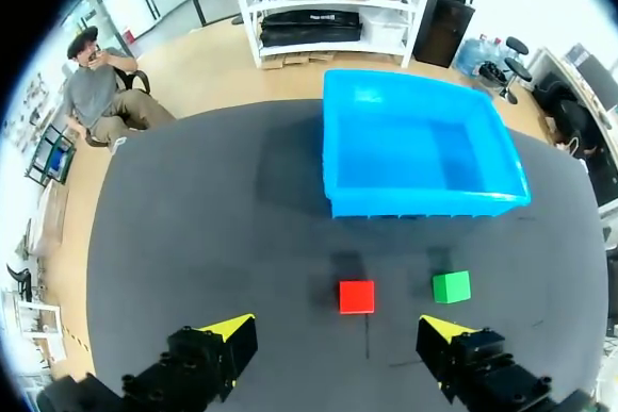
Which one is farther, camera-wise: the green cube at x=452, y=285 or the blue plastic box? The blue plastic box
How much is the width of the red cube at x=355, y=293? 30 mm
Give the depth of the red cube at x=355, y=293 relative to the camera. 194 mm
